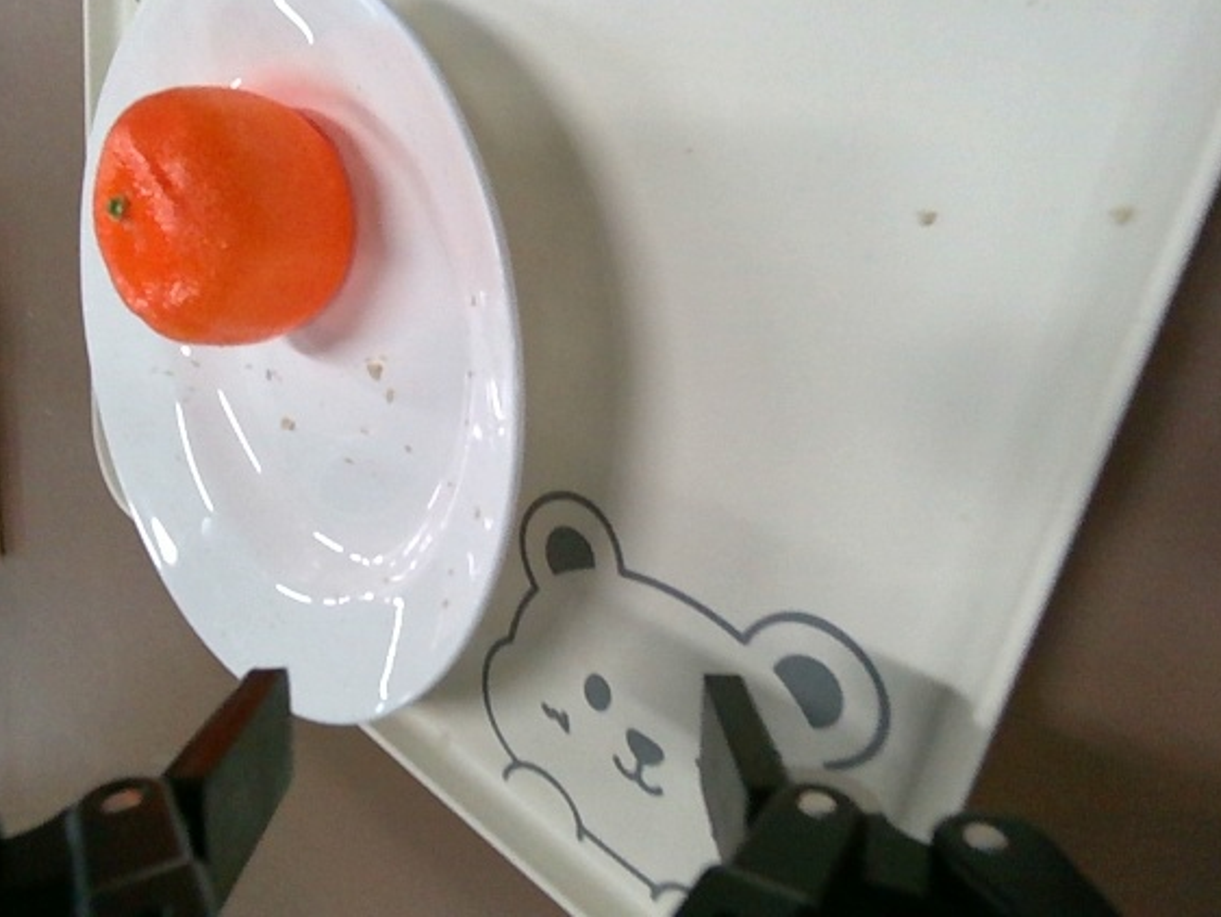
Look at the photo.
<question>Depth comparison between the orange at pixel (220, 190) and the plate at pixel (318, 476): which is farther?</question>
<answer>The plate, by depth.</answer>
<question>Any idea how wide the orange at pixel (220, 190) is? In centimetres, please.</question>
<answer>Around 6.7 cm across.</answer>
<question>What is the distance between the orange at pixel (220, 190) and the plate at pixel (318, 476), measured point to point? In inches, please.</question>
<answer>Best guess: 4.0 in.</answer>
